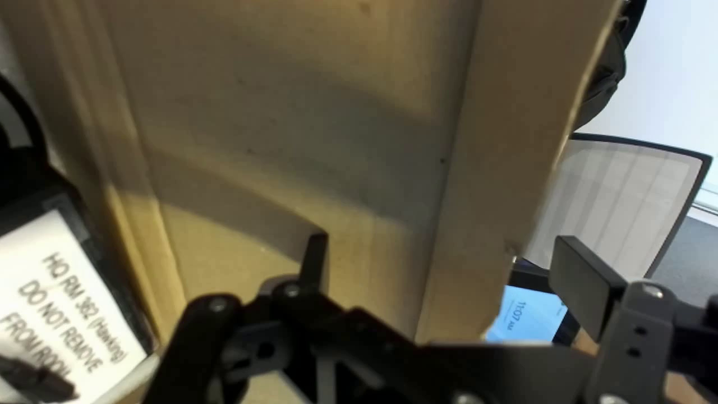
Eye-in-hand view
Is it the spot at (131, 321) or the spot at (45, 48) that's farther from the camera? The spot at (131, 321)
Which is the closer of the two, the spot at (461, 182) or the spot at (153, 253)? The spot at (461, 182)
What is the distance between the spot at (79, 359) and the spot at (131, 321), measured point to point? Roughly is fine. 2 cm
Estimate the camera's range to the spot at (294, 64). Roughly is fine. 12 cm
How far is it from the spot at (461, 182) over to the spot at (45, 48)? Roughly is fine. 14 cm
Which is nearest the camera out of the spot at (249, 74) and the spot at (79, 359)? The spot at (249, 74)
Give me the direct distance from the spot at (153, 253) to the spot at (294, 64). Roughly is fine. 10 cm
